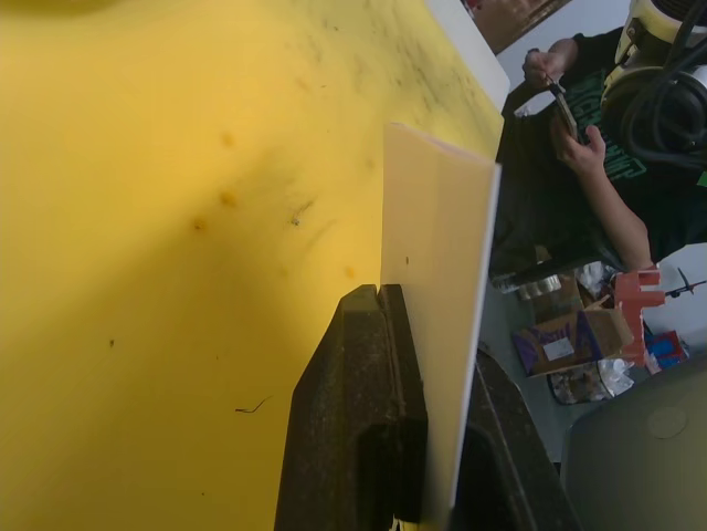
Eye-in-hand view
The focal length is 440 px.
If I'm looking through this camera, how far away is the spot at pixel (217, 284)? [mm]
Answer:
123 millimetres
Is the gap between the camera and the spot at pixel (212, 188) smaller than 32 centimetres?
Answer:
yes
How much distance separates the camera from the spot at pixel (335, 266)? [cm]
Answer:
16.3 centimetres
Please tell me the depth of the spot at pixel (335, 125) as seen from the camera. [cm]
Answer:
20.2 centimetres
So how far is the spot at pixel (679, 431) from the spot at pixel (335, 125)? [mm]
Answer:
217 millimetres
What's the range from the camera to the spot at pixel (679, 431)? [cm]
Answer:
20.5 centimetres
